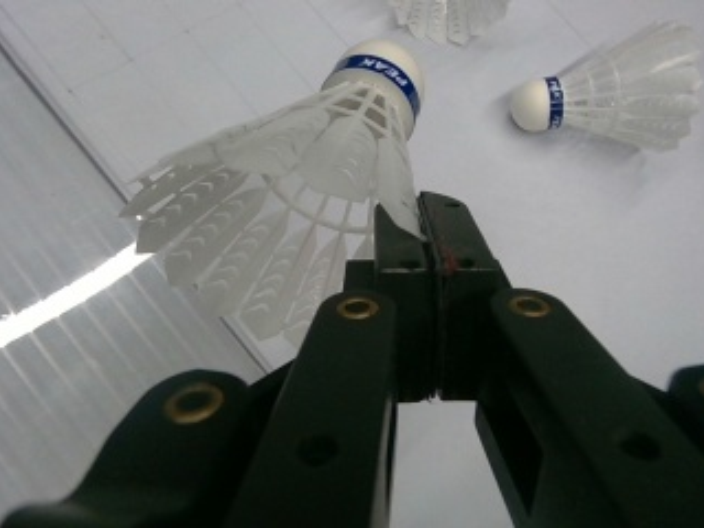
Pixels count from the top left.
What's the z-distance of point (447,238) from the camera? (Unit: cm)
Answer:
9.7
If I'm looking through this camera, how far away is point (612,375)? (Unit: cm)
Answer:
6.1
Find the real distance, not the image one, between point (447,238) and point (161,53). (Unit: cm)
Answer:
19.8
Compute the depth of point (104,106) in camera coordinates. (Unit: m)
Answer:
0.223
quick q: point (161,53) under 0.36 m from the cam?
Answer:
yes
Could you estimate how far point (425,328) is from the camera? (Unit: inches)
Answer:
3.4
